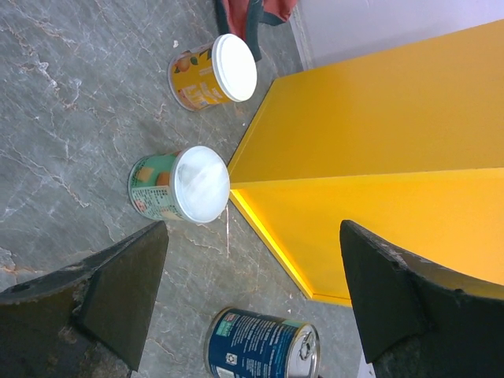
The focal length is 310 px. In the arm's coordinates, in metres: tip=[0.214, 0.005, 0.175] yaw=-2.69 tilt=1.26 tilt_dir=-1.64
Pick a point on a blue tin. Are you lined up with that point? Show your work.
Blue tin: at (249, 344)
Where the gripper would land if it went straight down: (71, 224)
Gap right in the picture ~ 0.165 m
Gap up in the picture ~ -0.134 m
Picture right, in the arm's axes = (cos(yaw), sin(yaw)) = (cos(-2.69), sin(-2.69)) = (-0.900, -0.436)
Picture up, in the arm's axes = (-sin(yaw), cos(yaw)) = (0.436, -0.900)
Move = gap right * picture right + gap up * picture up = 0.165 * (-0.900, -0.436) + (-0.134) * (0.436, -0.900) = (-0.207, 0.049) m
Goal = tip + move = (0.214, 0.005) + (-0.207, 0.049) = (0.007, 0.054) m
Length of the move = sqrt((-0.207)**2 + 0.049**2) = 0.213 m
Lined up (within 0.02 m)? 0.213 >= 0.02, so no
